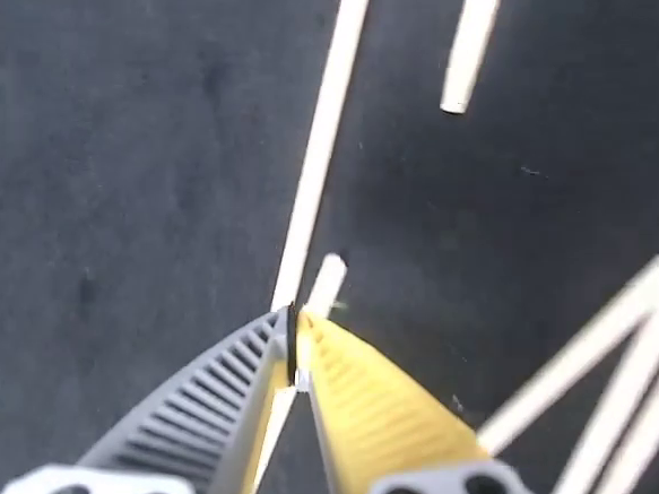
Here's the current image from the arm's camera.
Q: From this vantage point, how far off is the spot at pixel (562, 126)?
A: 13.5 centimeters
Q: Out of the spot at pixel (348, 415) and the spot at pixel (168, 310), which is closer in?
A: the spot at pixel (348, 415)
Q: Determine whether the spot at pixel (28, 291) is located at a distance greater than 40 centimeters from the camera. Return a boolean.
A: false
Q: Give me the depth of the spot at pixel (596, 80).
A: 13.0 centimeters
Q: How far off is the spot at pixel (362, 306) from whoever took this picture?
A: 15.7 centimeters
